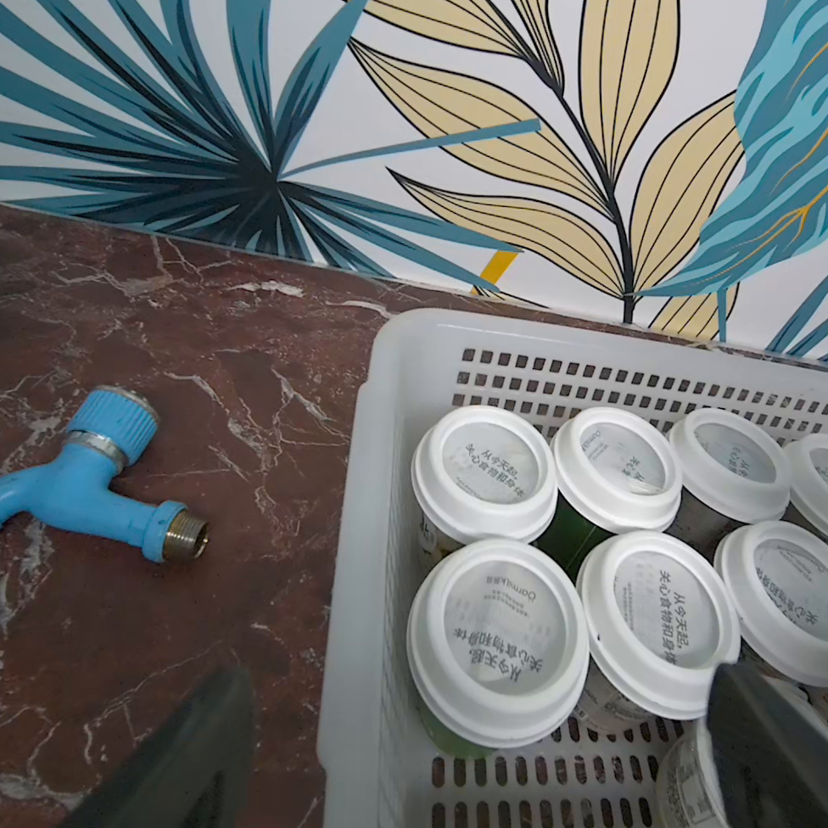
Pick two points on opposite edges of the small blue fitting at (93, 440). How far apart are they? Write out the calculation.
Real span ≈ 7.0 cm
Opposite edges: (79, 532), (102, 387)
Span in pixels = sqrt((102 - 79)^2 + (532 - 387)^2) = 147 px
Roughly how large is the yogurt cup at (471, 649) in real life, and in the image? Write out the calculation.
Real span ≈ 6.9 cm
Opposite edges: (410, 665), (585, 622)
Span in pixels = sqrt((585 - 410)^2 + (665 - 622)^2) = 180 px
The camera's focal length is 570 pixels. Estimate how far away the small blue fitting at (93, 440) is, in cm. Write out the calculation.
Distance = focal length * real span / span in pixels = 570 * 7.0 / 147 = 27.1 cm
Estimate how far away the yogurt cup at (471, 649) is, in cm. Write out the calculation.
Distance = focal length * real span / span in pixels = 570 * 6.9 / 180 = 21.9 cm
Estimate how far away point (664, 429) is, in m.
0.366
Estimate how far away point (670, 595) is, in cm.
26.0
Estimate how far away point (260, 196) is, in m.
0.487
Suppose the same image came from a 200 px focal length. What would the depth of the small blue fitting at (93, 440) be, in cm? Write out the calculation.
Distance = focal length * real span / span in pixels = 200 * 7.0 / 147 = 9.5 cm
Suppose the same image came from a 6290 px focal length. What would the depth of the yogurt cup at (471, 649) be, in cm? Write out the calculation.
Distance = focal length * real span / span in pixels = 6290 * 6.9 / 180 = 241.1 cm
